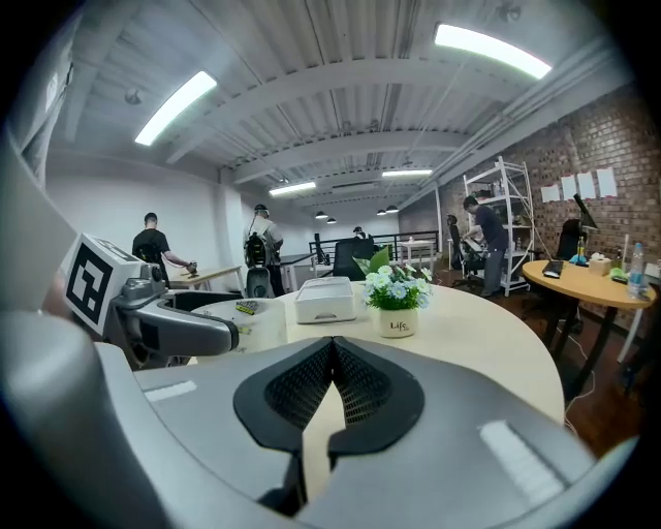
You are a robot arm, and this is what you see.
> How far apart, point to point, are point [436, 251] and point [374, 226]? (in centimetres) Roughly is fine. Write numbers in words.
Two hundred four centimetres.
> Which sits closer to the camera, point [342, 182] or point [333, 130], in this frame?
Point [333, 130].
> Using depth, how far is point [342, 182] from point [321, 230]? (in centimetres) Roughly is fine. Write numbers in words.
One hundred sixty-five centimetres.
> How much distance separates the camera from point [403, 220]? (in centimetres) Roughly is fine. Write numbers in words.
Four hundred seventy-one centimetres.
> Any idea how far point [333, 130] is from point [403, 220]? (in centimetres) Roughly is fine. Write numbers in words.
Three hundred forty-five centimetres.
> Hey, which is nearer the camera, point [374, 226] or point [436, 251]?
Point [436, 251].
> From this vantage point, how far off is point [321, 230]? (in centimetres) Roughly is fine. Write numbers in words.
Five hundred three centimetres.
